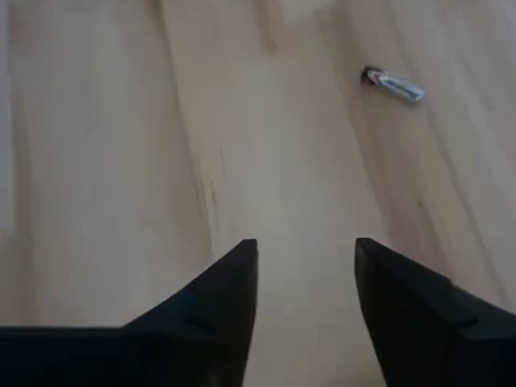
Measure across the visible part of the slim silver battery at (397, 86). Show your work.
Real size ≈ 4.5 cm
Opposite edges: (363, 72), (423, 97)
Apparent size = √((423 - 363)² + (97 - 72)²) = 65 px
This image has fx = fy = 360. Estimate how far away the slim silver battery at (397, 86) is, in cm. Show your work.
Distance from the camera = focal length · real size / apparent size = 360 · 4.5 / 65 = 24.9 cm
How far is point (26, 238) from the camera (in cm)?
26.7
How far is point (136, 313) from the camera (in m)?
0.238
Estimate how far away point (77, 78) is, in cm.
30.2
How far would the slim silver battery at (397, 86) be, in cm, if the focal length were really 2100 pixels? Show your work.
Distance from the camera = focal length · real size / apparent size = 2100 · 4.5 / 65 = 145.4 cm
